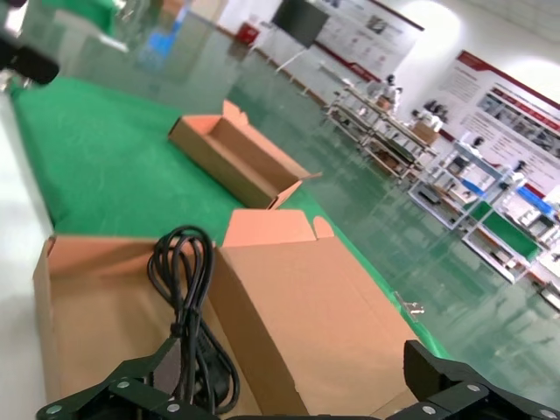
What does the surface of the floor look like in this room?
Shiny, reflective green

How far is the box lid @ (306, 324) from me, looking through this camera?
0.38 meters.

Compute the depth of the spot at (330, 318) in camera coordinates.
0.41 meters.

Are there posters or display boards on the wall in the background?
Yes, there are display boards on the far wall.

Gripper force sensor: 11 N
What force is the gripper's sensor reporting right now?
The gripper's force sensor is reporting 11 N.

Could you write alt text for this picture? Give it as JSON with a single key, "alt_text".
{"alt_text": "A robot gripper above an open cardboard box with a coiled black cable, with another open box on a green surface and shelves along the wall behind."}

What's nearer the camera in this picture, the spot at (471, 269) or the spot at (185, 139)?
The spot at (185, 139).

